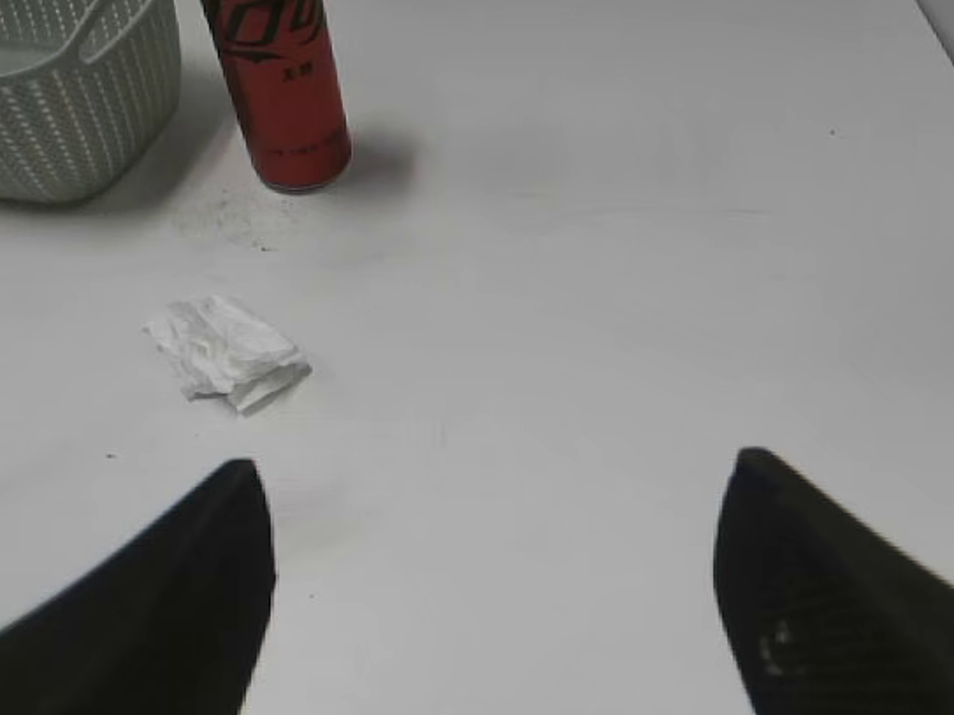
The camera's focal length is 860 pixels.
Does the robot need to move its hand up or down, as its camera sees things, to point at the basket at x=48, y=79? Should be up.
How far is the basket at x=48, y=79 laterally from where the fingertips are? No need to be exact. Maybe 19 centimeters left.
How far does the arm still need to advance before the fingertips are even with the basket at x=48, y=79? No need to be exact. 30 centimeters forward.
